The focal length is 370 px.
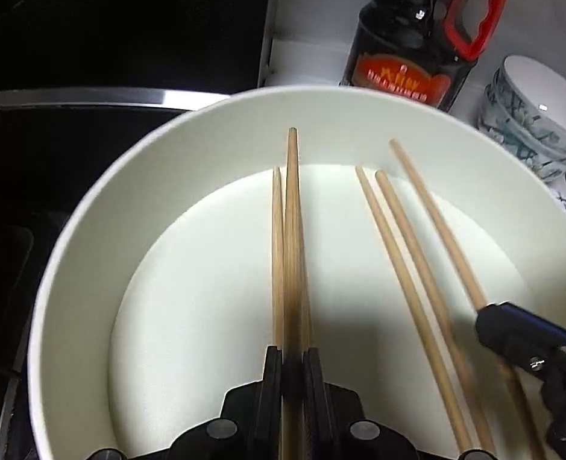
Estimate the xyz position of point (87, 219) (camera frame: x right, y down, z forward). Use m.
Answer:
(-0.080, -0.006, 0.137)

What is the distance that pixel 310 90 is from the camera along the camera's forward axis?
203mm

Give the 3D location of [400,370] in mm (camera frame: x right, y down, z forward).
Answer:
(60, 71, 173)

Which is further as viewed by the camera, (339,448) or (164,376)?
(164,376)

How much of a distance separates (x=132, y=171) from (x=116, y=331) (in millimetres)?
78

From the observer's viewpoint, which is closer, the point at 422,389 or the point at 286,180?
the point at 422,389

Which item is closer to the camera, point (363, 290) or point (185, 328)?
point (185, 328)

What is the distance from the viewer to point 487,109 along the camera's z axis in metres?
0.29

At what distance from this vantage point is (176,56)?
279 millimetres

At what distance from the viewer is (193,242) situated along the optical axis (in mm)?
199

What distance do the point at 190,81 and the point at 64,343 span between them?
0.25 m

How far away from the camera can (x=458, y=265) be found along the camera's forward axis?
0.689 ft

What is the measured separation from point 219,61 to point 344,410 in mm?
280

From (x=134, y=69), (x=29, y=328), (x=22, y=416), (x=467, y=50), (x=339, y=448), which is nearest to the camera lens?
(x=339, y=448)

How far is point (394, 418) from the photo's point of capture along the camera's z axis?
0.16m

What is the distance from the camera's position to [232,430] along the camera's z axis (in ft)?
0.24

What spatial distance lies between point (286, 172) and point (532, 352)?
0.16 meters

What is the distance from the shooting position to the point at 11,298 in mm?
184

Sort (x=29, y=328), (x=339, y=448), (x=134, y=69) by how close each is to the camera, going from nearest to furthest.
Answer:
(x=339, y=448) → (x=29, y=328) → (x=134, y=69)

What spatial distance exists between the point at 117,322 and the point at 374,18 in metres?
0.26

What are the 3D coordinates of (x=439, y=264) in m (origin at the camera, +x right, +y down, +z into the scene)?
(0.097, 0.020, 0.215)

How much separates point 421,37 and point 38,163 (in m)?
0.31

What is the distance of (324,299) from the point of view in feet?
0.63
